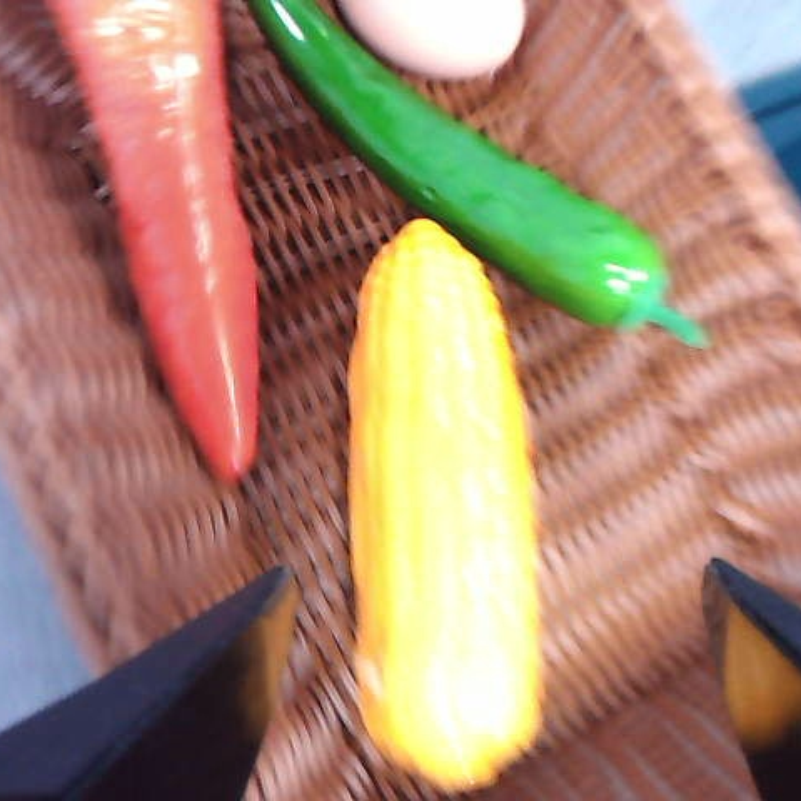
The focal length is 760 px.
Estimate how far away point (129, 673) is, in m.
0.088
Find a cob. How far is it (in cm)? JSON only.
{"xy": [489, 670], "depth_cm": 17.3}
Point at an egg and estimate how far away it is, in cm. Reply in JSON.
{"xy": [436, 25], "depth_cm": 22.8}
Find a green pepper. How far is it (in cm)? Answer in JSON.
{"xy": [474, 186], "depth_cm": 22.5}
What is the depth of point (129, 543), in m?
0.169
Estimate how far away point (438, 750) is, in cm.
16.9
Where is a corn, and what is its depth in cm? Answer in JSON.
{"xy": [441, 519], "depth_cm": 18.0}
